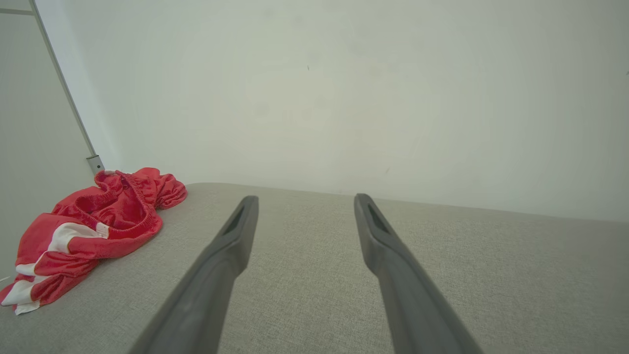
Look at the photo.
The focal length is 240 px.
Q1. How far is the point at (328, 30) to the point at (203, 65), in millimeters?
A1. Somewhere around 384 millimeters.

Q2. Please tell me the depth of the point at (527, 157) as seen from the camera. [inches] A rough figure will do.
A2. 18 inches, roughly.

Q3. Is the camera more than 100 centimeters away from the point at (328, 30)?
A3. no

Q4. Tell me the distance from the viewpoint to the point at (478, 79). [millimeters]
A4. It's 452 millimeters away.

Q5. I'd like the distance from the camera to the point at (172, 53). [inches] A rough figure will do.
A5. Looks like 28 inches.

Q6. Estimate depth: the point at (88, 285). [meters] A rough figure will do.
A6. I'd say 0.31 meters.

